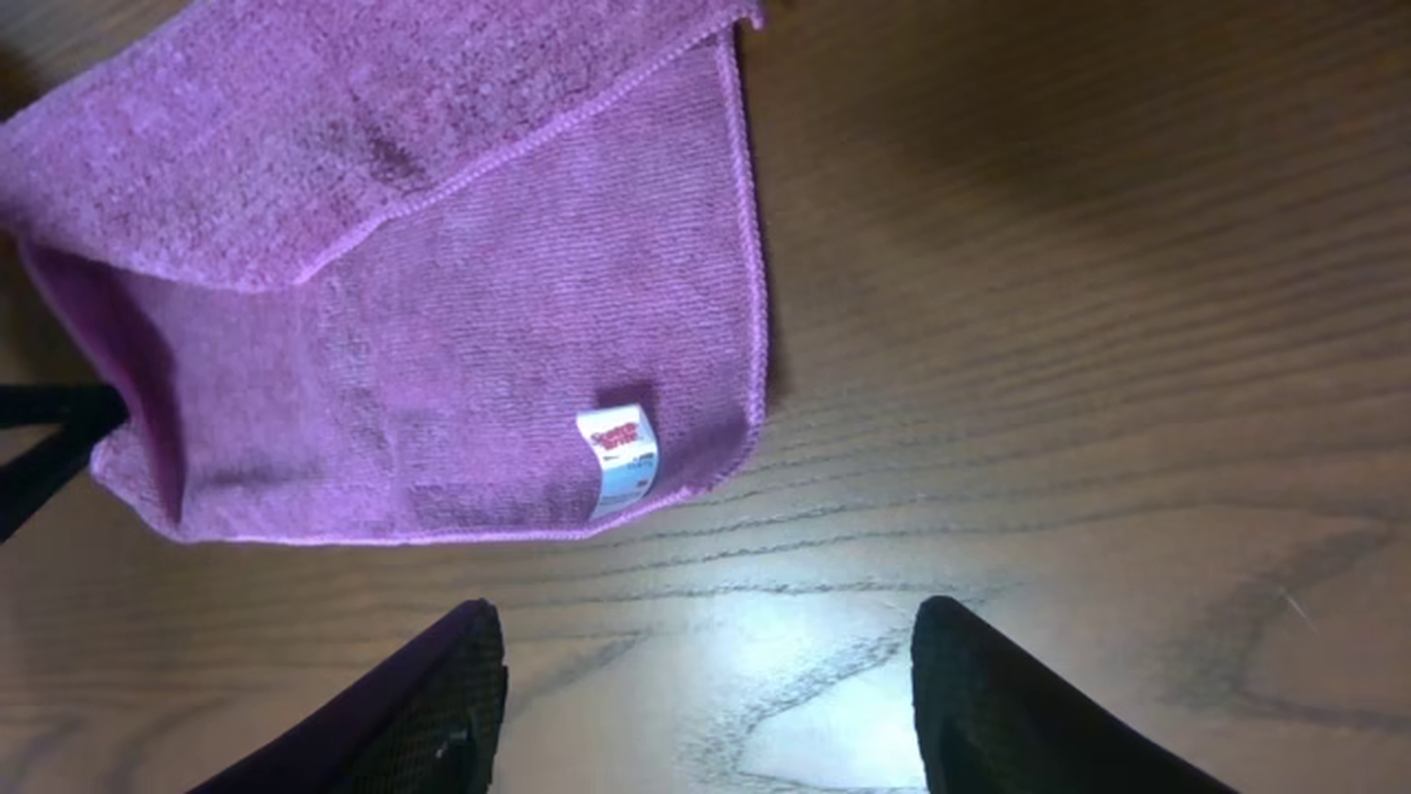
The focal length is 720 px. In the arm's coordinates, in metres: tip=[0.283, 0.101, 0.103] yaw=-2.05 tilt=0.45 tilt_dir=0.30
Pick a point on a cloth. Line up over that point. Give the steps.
Cloth: at (380, 212)
Going straight down, the gripper lands at: (833, 473)
Gap right in the picture: about -0.150 m
Gap up in the picture: about 0.079 m
Picture right, in the arm's axes = (cos(yaw), sin(yaw)) = (cos(-2.05), sin(-2.05)) = (-0.461, -0.887)
Picture up, in the arm's axes = (-sin(yaw), cos(yaw)) = (0.887, -0.461)
Move = gap right * picture right + gap up * picture up = -0.150 * (-0.461, -0.887) + 0.079 * (0.887, -0.461) = (0.139, 0.097) m
Target = tip + move = (0.283, 0.101) + (0.139, 0.097) = (0.422, 0.198) m
Length of the move = sqrt(0.139^2 + 0.097^2) = 0.169 m
Lined up to begin with (within 0.02 m)? 0.169 >= 0.02, so no
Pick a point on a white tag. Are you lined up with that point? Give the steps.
White tag: at (614, 428)
Going straight down, the gripper lands at: (833, 473)
Gap right in the picture: about -0.068 m
Gap up in the picture: about 0.010 m
Picture right, in the arm's axes = (cos(yaw), sin(yaw)) = (cos(-2.05), sin(-2.05)) = (-0.461, -0.887)
Picture up, in the arm's axes = (-sin(yaw), cos(yaw)) = (0.887, -0.461)
Move = gap right * picture right + gap up * picture up = -0.068 * (-0.461, -0.887) + 0.010 * (0.887, -0.461) = (0.040, 0.056) m
Target = tip + move = (0.283, 0.101) + (0.040, 0.056) = (0.323, 0.157) m
Length of the move = sqrt(0.040^2 + 0.056^2) = 0.069 m
Lined up (within 0.02 m)? 0.069 >= 0.02, so no
